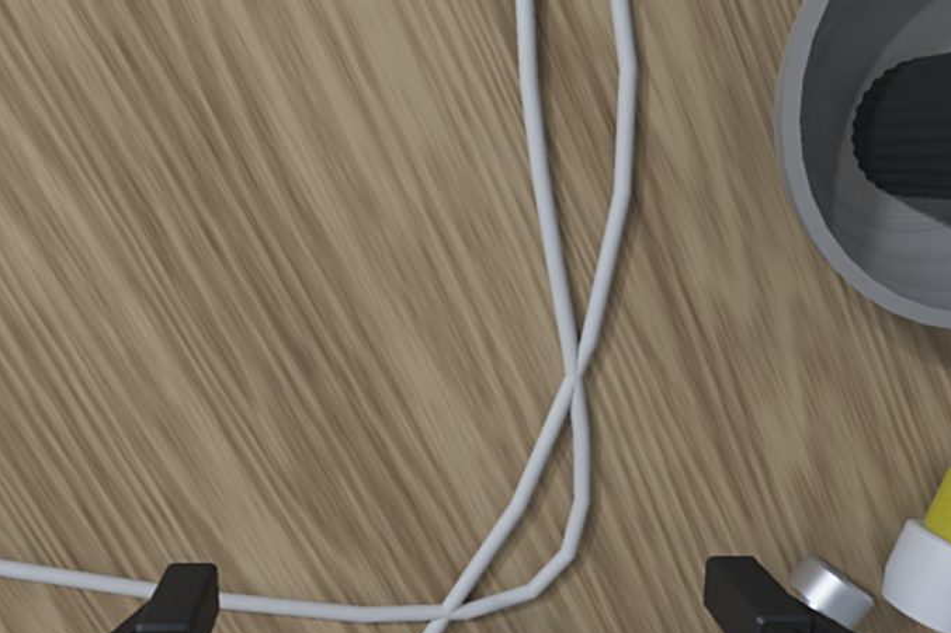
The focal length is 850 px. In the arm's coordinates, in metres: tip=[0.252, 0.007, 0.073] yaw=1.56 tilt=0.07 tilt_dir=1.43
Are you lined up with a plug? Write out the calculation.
Plug: at (946, 562)
Where the gripper would land: (407, 419)
Error right in the image ~ 0.106 m
Error up in the image ~ -0.028 m
Image right, in the arm's axes = (cos(yaw), sin(yaw)) = (cos(1.56), sin(1.56)) = (0.011, 1.000)
Image up, in the arm's axes = (-sin(yaw), cos(yaw)) = (-1.000, 0.011)
Move = error right * image right + error up * image up = 0.106 * (0.011, 1.000) + (-0.028) * (-1.000, 0.011) = (0.029, 0.106) m
Goal = tip + move = (0.252, 0.007) + (0.029, 0.106) = (0.281, 0.113) m
Length of the move = sqrt(0.029**2 + 0.106**2) = 0.110 m
Lined up (within 0.02 m)? 0.110 >= 0.02, so no
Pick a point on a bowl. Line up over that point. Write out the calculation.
Bowl: at (873, 223)
Where the gripper would land: (407, 419)
Error right in the image ~ 0.091 m
Error up in the image ~ 0.039 m
Image right, in the arm's axes = (cos(yaw), sin(yaw)) = (cos(1.56), sin(1.56)) = (0.011, 1.000)
Image up, in the arm's axes = (-sin(yaw), cos(yaw)) = (-1.000, 0.011)
Move = error right * image right + error up * image up = 0.091 * (0.011, 1.000) + 0.039 * (-1.000, 0.011) = (-0.038, 0.091) m
Goal = tip + move = (0.252, 0.007) + (-0.038, 0.091) = (0.214, 0.098) m
Length of the move = sqrt((-0.038)**2 + 0.091**2) = 0.099 m
Lined up to begin with (within 0.02 m)? 0.099 >= 0.02, so no
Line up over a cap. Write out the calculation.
Cap: at (927, 128)
Where the gripper would land: (407, 419)
Error right in the image ~ 0.085 m
Error up in the image ~ 0.056 m
Image right, in the arm's axes = (cos(yaw), sin(yaw)) = (cos(1.56), sin(1.56)) = (0.011, 1.000)
Image up, in the arm's axes = (-sin(yaw), cos(yaw)) = (-1.000, 0.011)
Move = error right * image right + error up * image up = 0.085 * (0.011, 1.000) + 0.056 * (-1.000, 0.011) = (-0.055, 0.086) m
Goal = tip + move = (0.252, 0.007) + (-0.055, 0.086) = (0.197, 0.093) m
Length of the move = sqrt((-0.055)**2 + 0.086**2) = 0.102 m
Lined up to begin with (within 0.02 m)? 0.102 >= 0.02, so no
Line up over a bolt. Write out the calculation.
Bolt: at (826, 594)
Where the gripper would land: (407, 419)
Error right in the image ~ 0.084 m
Error up in the image ~ -0.035 m
Image right, in the arm's axes = (cos(yaw), sin(yaw)) = (cos(1.56), sin(1.56)) = (0.011, 1.000)
Image up, in the arm's axes = (-sin(yaw), cos(yaw)) = (-1.000, 0.011)
Move = error right * image right + error up * image up = 0.084 * (0.011, 1.000) + (-0.035) * (-1.000, 0.011) = (0.036, 0.084) m
Goal = tip + move = (0.252, 0.007) + (0.036, 0.084) = (0.288, 0.091) m
Length of the move = sqrt(0.036**2 + 0.084**2) = 0.091 m
Lined up to begin with (within 0.02 m)? 0.091 >= 0.02, so no
